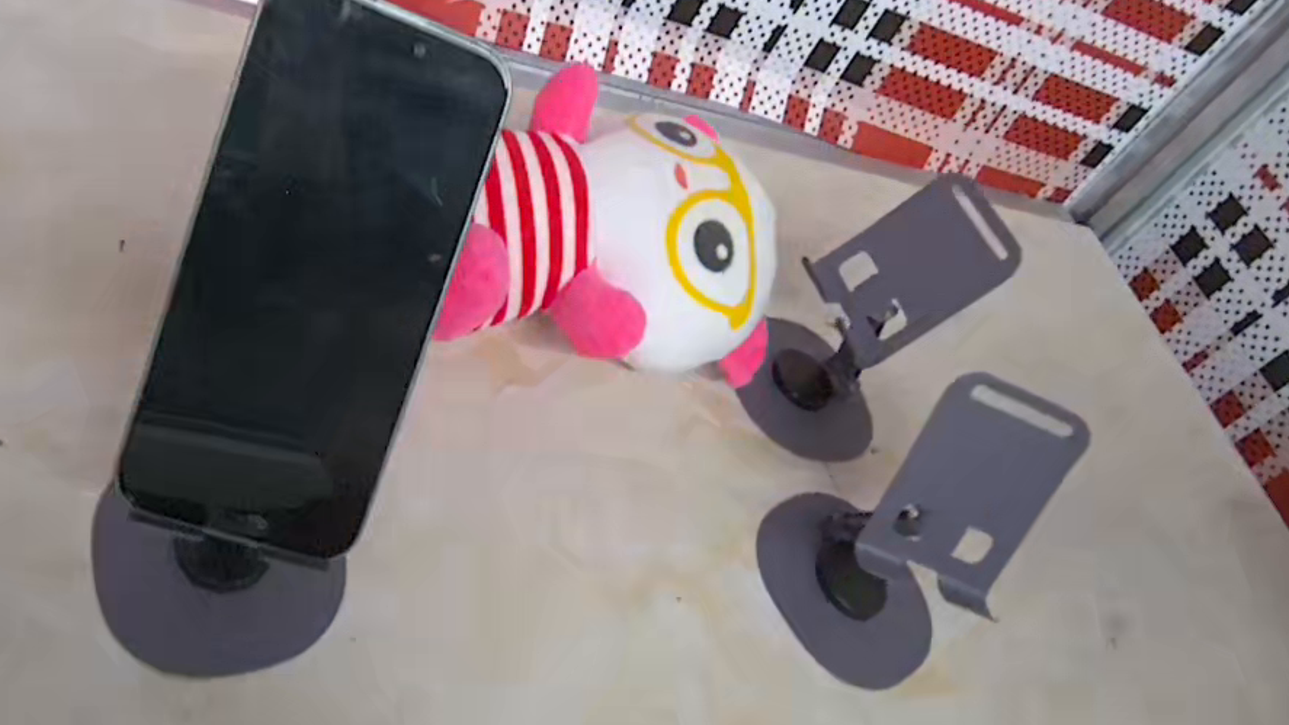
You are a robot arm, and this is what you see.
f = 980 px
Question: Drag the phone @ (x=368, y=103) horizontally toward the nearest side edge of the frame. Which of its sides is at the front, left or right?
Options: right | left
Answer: left

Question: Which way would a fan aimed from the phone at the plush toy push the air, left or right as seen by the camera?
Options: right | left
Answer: right

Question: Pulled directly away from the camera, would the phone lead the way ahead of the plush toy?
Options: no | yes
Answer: no

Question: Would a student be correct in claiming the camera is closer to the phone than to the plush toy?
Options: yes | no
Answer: yes

